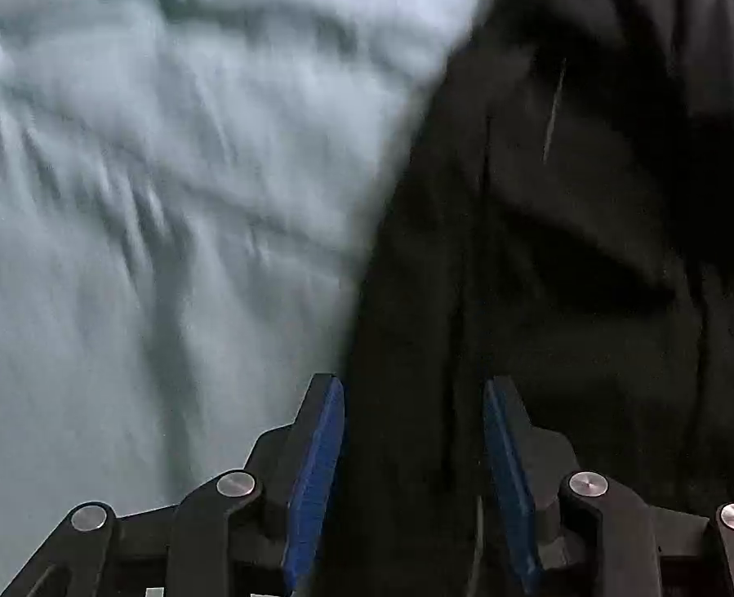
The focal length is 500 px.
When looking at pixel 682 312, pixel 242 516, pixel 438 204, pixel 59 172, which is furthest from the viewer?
pixel 682 312

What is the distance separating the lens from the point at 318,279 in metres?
0.208

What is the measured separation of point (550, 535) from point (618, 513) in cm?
1.1

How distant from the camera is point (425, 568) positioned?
7.29 inches

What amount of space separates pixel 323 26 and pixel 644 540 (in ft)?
0.808

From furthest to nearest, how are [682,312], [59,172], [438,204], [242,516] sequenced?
[682,312], [438,204], [59,172], [242,516]

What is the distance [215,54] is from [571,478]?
0.711 ft

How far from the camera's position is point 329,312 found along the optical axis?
0.683ft

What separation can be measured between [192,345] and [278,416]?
0.044 m

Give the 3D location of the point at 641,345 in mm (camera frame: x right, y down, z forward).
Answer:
(152, 30, 251)

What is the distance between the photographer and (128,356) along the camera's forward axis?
0.577 feet

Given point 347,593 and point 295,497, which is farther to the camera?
point 347,593

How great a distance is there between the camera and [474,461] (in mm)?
202

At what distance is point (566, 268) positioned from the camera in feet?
0.754

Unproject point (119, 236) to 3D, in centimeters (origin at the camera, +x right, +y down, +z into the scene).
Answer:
(-9.6, -2.2, 17.7)

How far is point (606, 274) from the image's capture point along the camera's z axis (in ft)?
0.775

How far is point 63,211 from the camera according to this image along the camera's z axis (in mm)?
169

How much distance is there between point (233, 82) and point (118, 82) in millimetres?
53

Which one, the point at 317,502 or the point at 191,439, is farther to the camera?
the point at 191,439

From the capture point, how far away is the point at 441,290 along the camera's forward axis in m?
0.209

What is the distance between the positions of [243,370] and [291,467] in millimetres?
113

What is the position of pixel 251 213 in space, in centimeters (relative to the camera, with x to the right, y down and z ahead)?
(-4.7, -3.4, 19.9)

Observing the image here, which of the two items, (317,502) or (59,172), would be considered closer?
(317,502)
